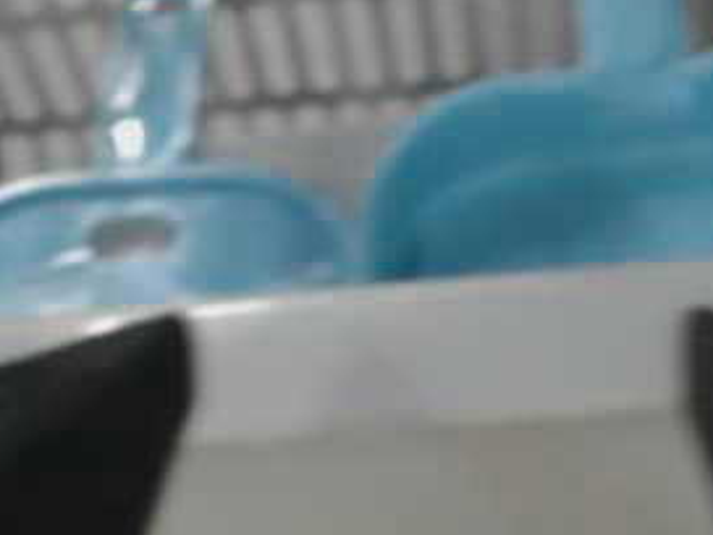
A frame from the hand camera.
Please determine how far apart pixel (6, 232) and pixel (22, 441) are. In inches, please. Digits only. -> 14.0
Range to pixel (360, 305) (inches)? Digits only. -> 8.7
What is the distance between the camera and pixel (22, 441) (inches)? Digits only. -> 4.4
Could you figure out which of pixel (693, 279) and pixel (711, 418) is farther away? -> pixel (693, 279)
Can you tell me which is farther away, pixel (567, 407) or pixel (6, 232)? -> pixel (6, 232)
